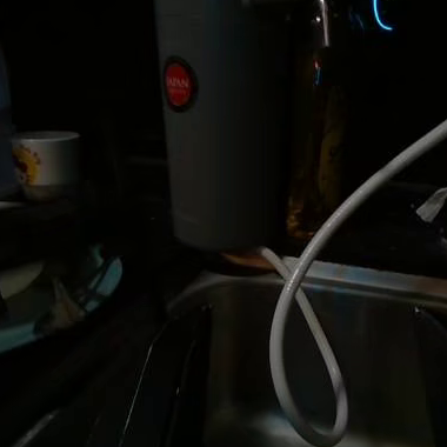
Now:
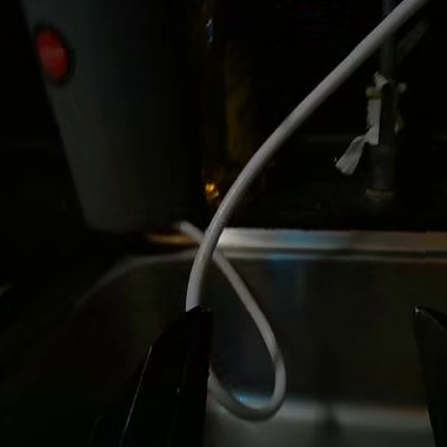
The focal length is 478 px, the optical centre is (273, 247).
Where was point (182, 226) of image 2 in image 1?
[263, 251]
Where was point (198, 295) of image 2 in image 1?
[282, 324]
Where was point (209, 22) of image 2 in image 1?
[317, 68]
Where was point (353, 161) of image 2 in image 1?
[434, 210]
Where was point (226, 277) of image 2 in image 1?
[298, 304]
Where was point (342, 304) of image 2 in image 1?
[407, 345]
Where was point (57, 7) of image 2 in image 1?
[189, 45]
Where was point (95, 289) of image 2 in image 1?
[179, 300]
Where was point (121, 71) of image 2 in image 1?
[235, 105]
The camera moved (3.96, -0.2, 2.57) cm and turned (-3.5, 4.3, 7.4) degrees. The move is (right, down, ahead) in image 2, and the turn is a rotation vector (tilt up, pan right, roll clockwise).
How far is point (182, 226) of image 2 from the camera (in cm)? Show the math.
Match in image 1: (263, 251)
Lens distortion: small
Corrected for the turn = (263, 251) rotated by (3.5, -4.3, -7.4) degrees = (226, 225)
Parallax in x = 226 − 182 = 44 px
Pixels from centre = 226 − 273 = -47 px
Depth = (focal length × move right − pixels from centre × move ahead) ÷ parallax = (478 × 3.96 − (-47) × 2.57) ÷ 44 = (1892.88 − (-120.79)) ÷ 44 = 2013.67 ÷ 44 = 45.8 cm
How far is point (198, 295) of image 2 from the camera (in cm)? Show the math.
Match in image 1: (282, 324)
Lens distortion: small
Corrected for the turn = (282, 324) rotated by (3.5, -4.3, -7.4) degrees = (254, 295)
Parallax in x = 254 − 198 = 56 px
Pixels from centre = 254 − 273 = -19 px
Depth = (focal length × move right − pixels from centre × move ahead) ÷ parallax = (478 × 3.96 − (-19) × 2.57) ÷ 56 = (1892.88 − (-48.83)) ÷ 56 = 1941.71 ÷ 56 = 34.7 cm
